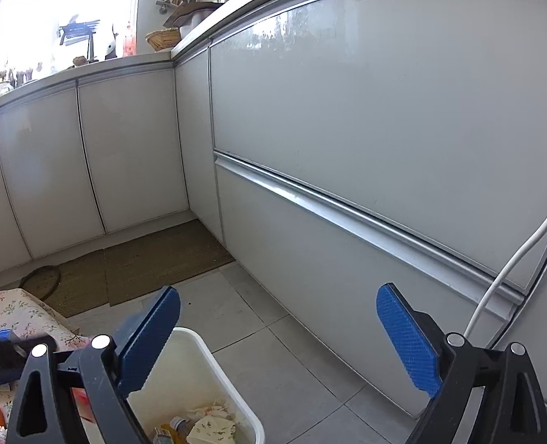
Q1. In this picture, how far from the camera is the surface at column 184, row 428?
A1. 35 cm

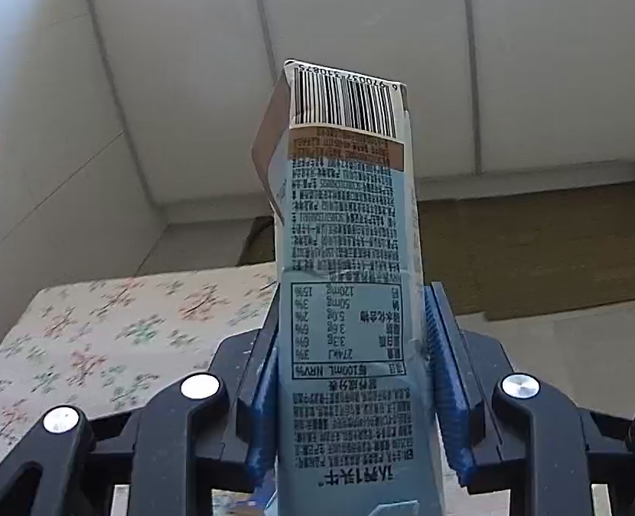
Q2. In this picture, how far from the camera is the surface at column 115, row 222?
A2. 100 cm

